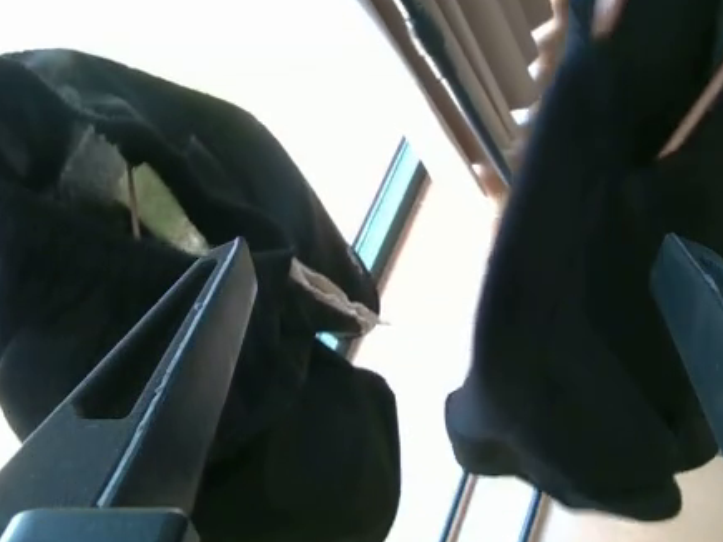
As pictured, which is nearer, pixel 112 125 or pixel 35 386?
pixel 35 386

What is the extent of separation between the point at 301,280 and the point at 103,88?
0.21 m

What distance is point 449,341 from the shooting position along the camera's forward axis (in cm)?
139.4

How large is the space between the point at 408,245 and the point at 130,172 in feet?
4.00

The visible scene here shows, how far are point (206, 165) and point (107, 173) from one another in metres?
0.07

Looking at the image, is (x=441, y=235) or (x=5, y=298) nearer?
(x=5, y=298)

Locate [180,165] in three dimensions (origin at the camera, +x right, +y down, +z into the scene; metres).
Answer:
(-0.137, -0.081, 0.428)

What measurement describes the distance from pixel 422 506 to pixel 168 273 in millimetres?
1130

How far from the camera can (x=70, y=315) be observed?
0.917 feet

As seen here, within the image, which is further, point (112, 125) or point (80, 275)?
point (112, 125)

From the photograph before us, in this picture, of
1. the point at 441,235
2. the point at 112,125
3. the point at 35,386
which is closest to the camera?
the point at 35,386

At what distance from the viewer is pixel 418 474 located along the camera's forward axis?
1291 mm

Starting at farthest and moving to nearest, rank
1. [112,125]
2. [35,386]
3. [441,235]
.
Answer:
[441,235], [112,125], [35,386]

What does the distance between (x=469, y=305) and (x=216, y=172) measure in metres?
1.04

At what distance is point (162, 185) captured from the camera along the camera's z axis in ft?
1.43

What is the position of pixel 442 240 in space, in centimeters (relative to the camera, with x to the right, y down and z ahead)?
(23.7, -8.9, 154.2)

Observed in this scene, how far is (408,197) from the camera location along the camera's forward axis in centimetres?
160.1

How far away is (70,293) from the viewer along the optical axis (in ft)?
0.92

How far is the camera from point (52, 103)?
1.214ft

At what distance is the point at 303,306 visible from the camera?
1.455 ft

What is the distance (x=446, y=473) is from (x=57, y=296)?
1132 mm

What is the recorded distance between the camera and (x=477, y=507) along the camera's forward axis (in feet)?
3.87

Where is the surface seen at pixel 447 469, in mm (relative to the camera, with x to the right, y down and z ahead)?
(205, 469, 1247)
